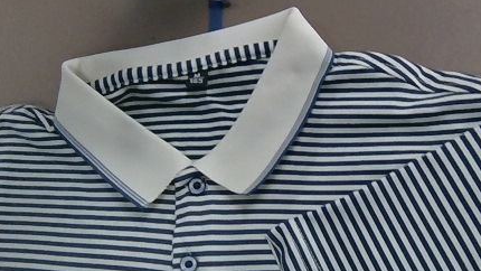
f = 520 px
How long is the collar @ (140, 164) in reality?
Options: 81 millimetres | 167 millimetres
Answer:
167 millimetres
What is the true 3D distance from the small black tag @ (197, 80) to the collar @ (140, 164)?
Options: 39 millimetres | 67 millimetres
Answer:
67 millimetres
